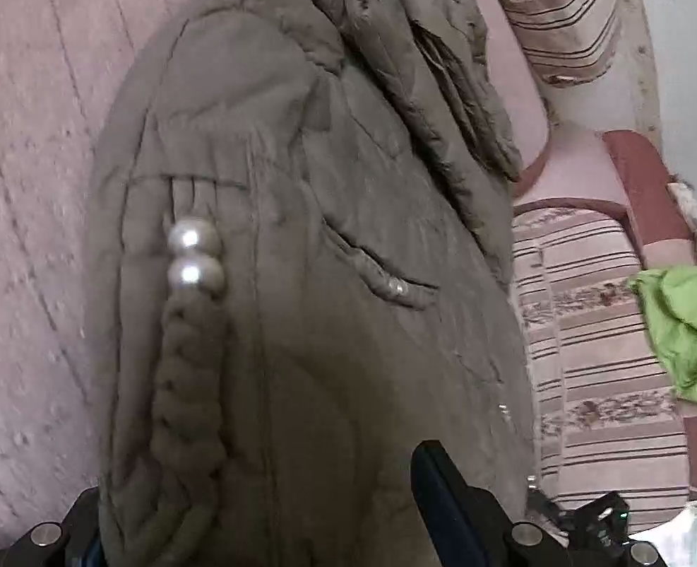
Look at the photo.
Tell me the distance from the camera to the surface at x=493, y=14. In mm, please.
670 mm
What's the distance to the surface at x=67, y=490 from the camera position, in mm?
87 mm
What depth would a depth sensor at the camera report for the surface at x=609, y=312, in mm?
836 mm
how much further is the surface at x=622, y=87 than the surface at x=203, y=185 from the cam
In mm, please.
833 mm
Could you check if the surface at x=137, y=476 is closer to the camera than 100 mm?
yes
Report the depth value at the surface at x=525, y=178. In mm, please.
959 mm
The surface at x=525, y=178 from the surface at x=137, y=476, distance, in mm?
1043 mm
I want to know how far the surface at x=203, y=185 is from the surface at x=67, y=490. In mm, please.
91 mm
